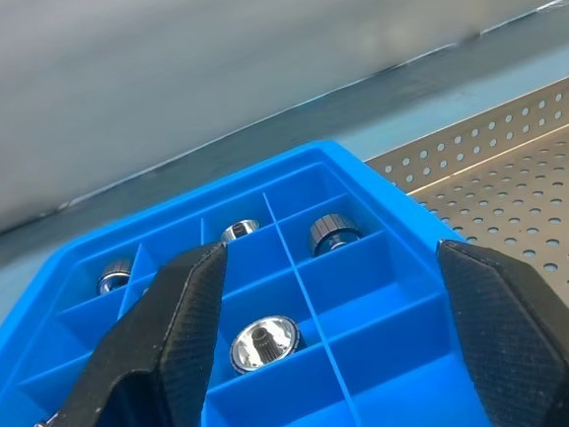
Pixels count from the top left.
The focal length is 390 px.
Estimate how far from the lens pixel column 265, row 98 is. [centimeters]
about 59.4 centimeters
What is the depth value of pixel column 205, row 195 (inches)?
about 11.5 inches
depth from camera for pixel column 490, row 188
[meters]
about 0.270 meters
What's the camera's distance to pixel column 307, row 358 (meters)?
about 0.149 meters
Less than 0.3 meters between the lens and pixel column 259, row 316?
yes
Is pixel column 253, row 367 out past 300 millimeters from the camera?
no
